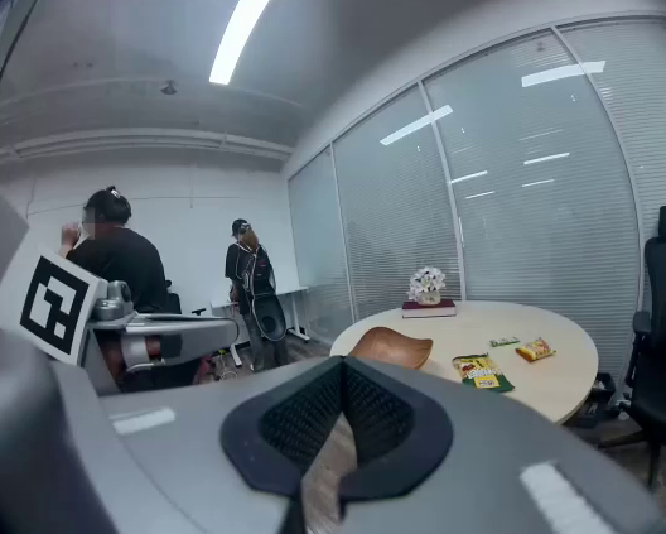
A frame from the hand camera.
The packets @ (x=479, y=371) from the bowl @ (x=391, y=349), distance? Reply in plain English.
It's about 0.9 ft.
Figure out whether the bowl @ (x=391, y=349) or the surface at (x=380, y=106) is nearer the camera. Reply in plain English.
The closer one is the bowl @ (x=391, y=349).
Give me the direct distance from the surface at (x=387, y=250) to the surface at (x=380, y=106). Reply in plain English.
Roughly 4.1 ft in a straight line.
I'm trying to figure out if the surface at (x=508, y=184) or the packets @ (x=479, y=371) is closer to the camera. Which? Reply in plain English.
the packets @ (x=479, y=371)
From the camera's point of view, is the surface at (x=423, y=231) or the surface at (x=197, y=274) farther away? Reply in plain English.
The surface at (x=197, y=274) is deeper.
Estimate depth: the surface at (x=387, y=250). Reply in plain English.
That's 4.9 ft.
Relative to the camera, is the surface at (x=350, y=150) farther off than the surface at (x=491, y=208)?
Yep.
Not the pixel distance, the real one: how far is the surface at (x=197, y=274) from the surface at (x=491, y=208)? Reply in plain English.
I get 9.5 ft.
